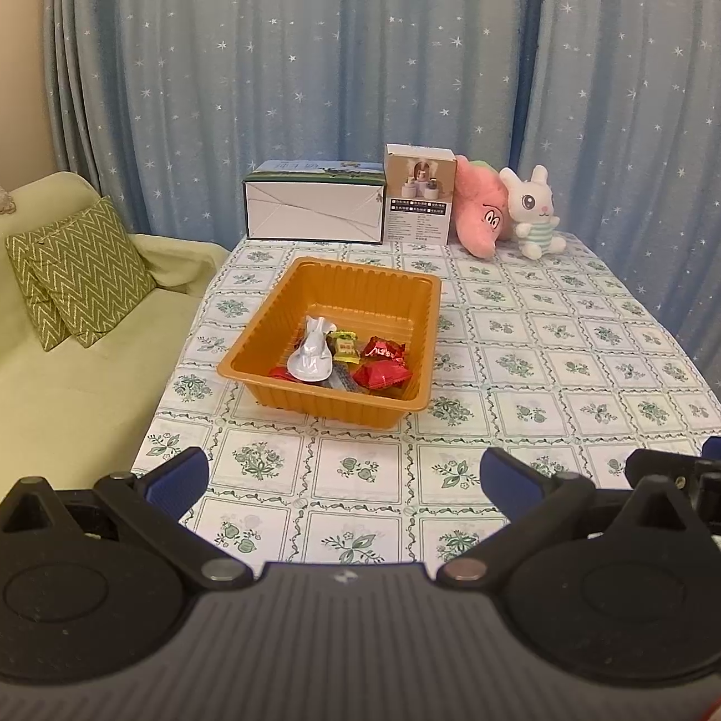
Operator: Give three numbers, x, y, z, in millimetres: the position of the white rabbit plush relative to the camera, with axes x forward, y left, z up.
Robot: (718, -362, 293)
